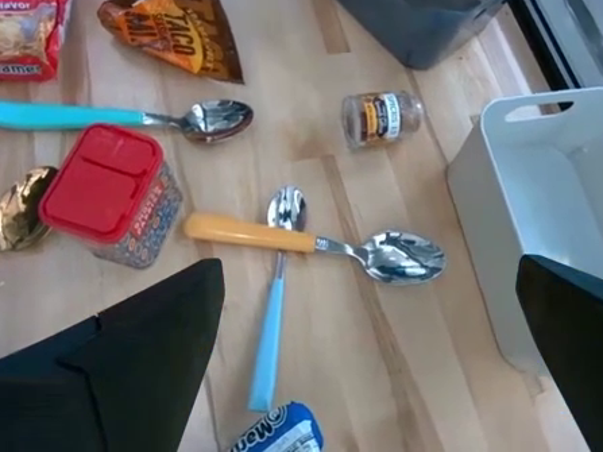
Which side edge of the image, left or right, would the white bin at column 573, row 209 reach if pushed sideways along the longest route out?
Left

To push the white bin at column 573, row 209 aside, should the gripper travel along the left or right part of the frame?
Right

